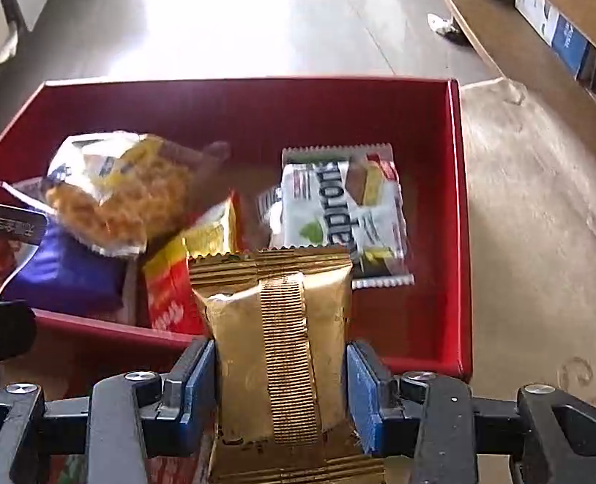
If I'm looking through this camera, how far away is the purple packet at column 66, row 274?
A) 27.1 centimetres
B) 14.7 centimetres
A
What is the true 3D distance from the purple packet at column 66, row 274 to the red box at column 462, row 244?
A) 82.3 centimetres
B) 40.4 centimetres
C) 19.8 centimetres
C
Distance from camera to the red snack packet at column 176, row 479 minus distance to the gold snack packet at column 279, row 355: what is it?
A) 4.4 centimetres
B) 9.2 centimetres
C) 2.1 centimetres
B
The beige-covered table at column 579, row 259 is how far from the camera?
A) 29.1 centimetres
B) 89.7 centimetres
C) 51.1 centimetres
A
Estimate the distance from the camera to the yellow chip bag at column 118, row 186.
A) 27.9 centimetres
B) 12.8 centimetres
A
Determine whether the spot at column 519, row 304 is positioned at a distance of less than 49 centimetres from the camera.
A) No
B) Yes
B
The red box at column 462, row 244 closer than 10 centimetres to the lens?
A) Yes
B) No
B
